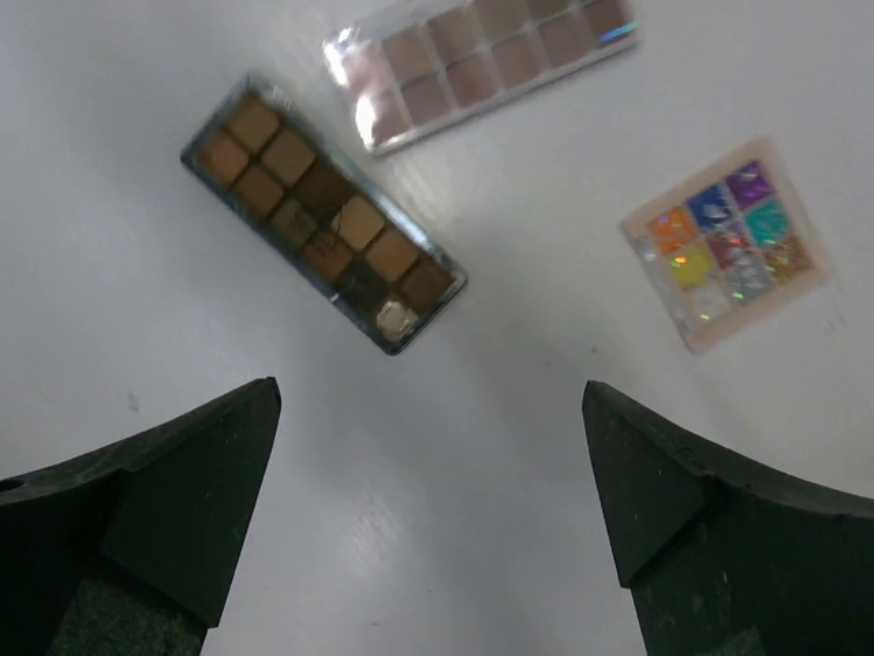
The multicoloured eyeshadow palette at (727, 245) width?
A: 14.3 centimetres
B: 7.5 centimetres

B

the depth at the multicoloured eyeshadow palette at (727, 245)?
A: 24.2 centimetres
B: 11.3 centimetres

A

